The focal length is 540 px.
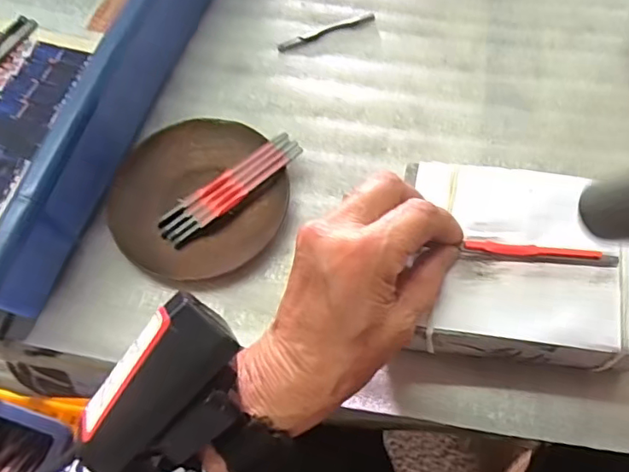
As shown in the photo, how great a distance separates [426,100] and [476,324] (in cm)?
18.8

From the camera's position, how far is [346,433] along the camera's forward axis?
1.379ft

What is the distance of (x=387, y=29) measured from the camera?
42.3 cm

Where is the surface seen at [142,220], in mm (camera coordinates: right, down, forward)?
(-111, -10, 372)

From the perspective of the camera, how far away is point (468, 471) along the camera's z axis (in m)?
0.797

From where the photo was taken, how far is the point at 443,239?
262mm

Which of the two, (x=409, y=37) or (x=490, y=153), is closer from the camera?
(x=490, y=153)

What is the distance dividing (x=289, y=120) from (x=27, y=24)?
23.2cm

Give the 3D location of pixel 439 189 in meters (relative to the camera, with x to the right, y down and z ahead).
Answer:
(0.071, -0.027, 0.299)

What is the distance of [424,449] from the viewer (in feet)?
2.692

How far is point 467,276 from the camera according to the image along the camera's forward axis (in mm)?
281

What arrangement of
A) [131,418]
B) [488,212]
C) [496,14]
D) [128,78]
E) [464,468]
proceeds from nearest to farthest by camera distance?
1. [131,418]
2. [488,212]
3. [128,78]
4. [496,14]
5. [464,468]

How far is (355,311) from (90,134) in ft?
0.696

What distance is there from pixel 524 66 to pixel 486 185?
0.153 metres

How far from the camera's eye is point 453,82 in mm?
397

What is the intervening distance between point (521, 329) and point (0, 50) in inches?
17.08

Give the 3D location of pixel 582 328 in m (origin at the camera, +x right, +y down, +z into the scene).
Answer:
(0.138, 0.047, 0.264)

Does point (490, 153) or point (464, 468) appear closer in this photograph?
point (490, 153)

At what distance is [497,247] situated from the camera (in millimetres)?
275

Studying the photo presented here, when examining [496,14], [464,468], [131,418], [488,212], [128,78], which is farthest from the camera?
[464,468]

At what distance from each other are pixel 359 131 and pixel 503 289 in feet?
0.551

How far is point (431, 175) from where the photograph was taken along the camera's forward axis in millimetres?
303

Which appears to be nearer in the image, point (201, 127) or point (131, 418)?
point (131, 418)
